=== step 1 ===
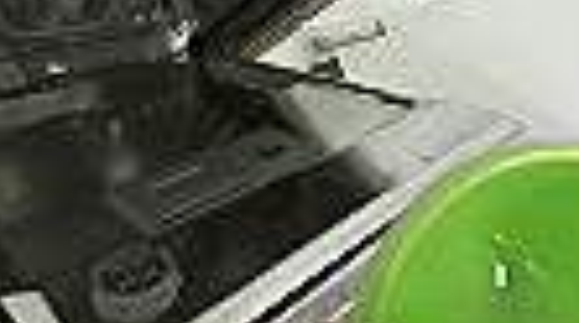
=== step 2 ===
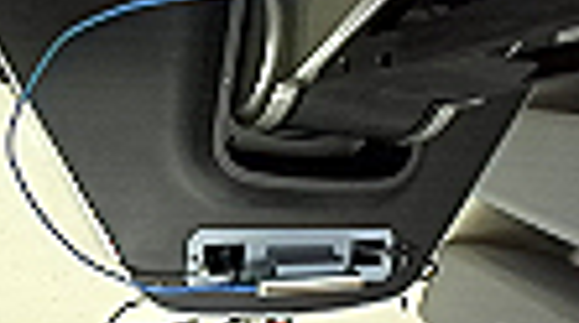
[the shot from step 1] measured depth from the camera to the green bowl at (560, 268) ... 19.3 cm.
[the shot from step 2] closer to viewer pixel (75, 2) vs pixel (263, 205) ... Pixel (75, 2).
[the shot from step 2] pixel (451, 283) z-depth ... 97.1 cm.
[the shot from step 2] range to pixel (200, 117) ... 38.0 cm.
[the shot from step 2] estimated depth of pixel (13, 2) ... 32.6 cm.
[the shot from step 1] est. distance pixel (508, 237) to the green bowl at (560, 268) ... 2.4 cm.
